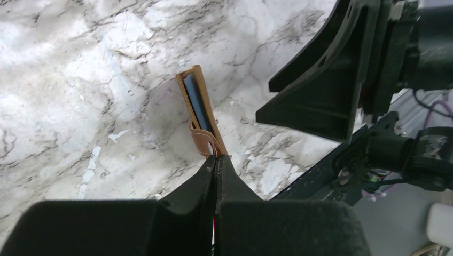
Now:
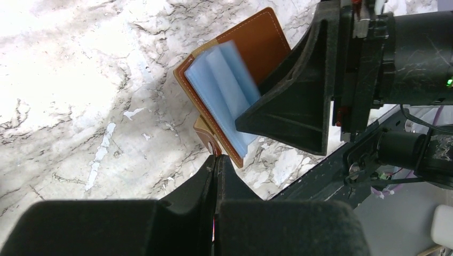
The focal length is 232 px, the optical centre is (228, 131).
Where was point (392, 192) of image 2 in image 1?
[384, 194]
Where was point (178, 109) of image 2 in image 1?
[162, 129]
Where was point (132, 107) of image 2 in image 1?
[116, 130]
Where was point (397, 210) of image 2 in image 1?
[390, 211]
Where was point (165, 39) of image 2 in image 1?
[146, 62]
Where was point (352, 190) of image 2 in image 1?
[342, 194]
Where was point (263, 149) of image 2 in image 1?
[250, 161]
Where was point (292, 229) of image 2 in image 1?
on the gripper
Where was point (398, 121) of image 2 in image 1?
[387, 124]
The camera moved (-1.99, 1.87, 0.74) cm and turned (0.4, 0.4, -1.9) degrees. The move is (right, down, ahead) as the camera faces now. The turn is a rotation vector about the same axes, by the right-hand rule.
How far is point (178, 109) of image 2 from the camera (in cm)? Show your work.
In image 1: (162, 129)
Lens distortion: small
Corrected for the turn = (162, 129) rotated by (-0.4, -0.4, 1.9) degrees = (160, 128)
Parallax in y = 128 - 109 = 19 px
Pixels from centre = 128 - 131 = -3 px
Depth = (focal length × move down - pixels from centre × move ahead) / parallax = (232 × 1.87 - (-3) × 0.74) / 19 = (433.84 - (-2.22)) / 19 = 436.06 / 19 = 23.0 cm
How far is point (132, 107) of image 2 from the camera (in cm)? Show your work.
In image 1: (116, 130)
Lens distortion: small
Corrected for the turn = (116, 130) rotated by (-0.4, -0.4, 1.9) degrees = (114, 128)
Parallax in y = 128 - 107 = 21 px
Pixels from centre = 128 - 131 = -3 px
Depth = (focal length × move down - pixels from centre × move ahead) / parallax = (232 × 1.87 - (-3) × 0.74) / 21 = (433.84 - (-2.22)) / 21 = 436.06 / 21 = 20.8 cm
